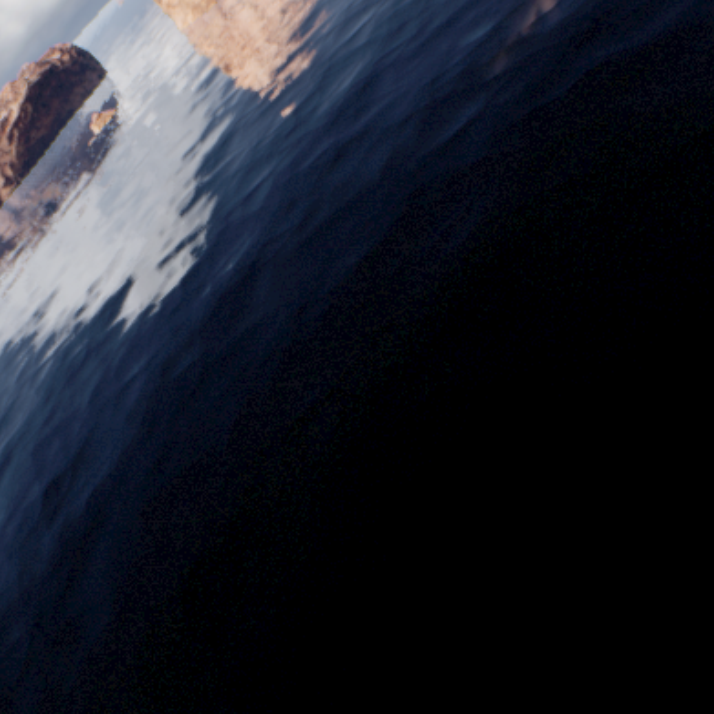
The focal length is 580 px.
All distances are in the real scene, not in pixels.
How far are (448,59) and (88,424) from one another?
37.5 metres

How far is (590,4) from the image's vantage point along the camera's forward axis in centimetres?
3782

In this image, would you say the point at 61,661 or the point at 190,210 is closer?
the point at 61,661

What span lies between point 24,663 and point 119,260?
4298 cm

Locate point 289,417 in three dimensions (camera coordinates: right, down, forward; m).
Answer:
(-3.68, 3.20, 30.18)

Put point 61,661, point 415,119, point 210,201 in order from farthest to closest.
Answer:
point 210,201 → point 415,119 → point 61,661

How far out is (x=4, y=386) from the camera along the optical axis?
59796 millimetres

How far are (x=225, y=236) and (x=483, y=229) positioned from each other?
25181 millimetres

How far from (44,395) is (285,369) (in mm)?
31489

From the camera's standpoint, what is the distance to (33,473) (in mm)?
43140

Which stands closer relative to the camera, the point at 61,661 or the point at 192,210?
the point at 61,661

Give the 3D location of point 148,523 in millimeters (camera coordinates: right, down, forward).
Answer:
(-11913, 9456, 31263)

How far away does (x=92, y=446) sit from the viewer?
40.4m

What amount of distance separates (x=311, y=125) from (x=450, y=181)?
858 inches

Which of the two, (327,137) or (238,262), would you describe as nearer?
(238,262)

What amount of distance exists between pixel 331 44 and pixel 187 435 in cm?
4542

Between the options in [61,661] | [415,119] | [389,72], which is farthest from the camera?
[389,72]

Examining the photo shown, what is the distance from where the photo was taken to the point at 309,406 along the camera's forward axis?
97.9ft

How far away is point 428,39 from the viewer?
48.4m

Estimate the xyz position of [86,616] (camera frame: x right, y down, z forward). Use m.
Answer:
(-14.88, 14.24, 29.32)

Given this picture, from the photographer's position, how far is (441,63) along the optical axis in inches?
1757

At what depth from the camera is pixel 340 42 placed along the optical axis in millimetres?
60041

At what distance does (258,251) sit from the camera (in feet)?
143
